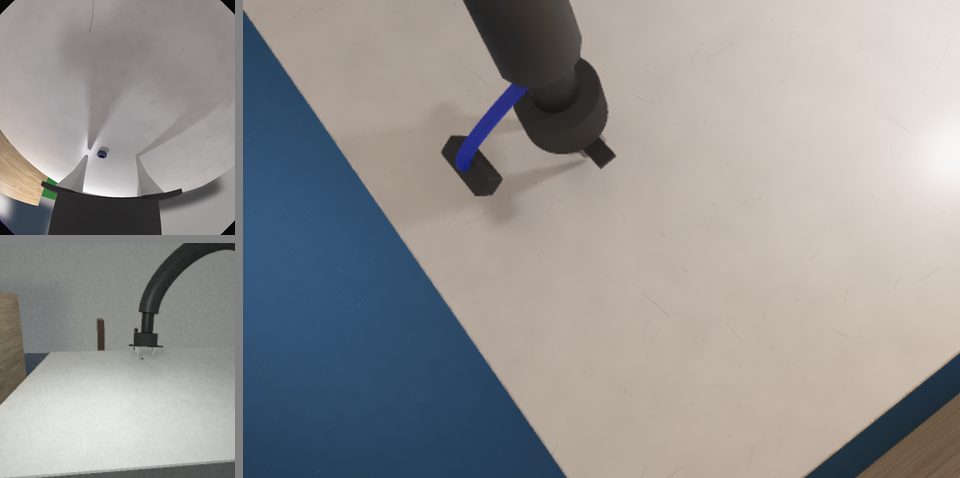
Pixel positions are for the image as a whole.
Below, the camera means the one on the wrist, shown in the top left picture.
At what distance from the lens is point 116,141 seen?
8.9 cm

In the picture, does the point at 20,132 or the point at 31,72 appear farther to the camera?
the point at 20,132

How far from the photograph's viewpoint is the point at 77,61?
48 millimetres

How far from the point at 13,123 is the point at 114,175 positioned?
0.689 ft

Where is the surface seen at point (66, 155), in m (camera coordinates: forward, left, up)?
(0.127, 0.078, -0.059)

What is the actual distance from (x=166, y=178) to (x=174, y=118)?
169 mm

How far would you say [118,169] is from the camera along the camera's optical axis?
0.134 m

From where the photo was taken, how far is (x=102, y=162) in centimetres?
12.4

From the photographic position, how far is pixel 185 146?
88mm

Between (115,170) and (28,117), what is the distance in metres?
0.144

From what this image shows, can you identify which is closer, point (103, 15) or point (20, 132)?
point (103, 15)

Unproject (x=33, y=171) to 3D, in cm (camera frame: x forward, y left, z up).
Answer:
(38.8, 54.0, -35.1)

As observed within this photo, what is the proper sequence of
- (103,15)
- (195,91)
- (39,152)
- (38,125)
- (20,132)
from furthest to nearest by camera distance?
(39,152)
(20,132)
(38,125)
(195,91)
(103,15)

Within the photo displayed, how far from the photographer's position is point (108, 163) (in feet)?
0.403

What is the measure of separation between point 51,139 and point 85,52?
11.1cm

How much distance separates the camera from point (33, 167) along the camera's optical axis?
39.4 centimetres
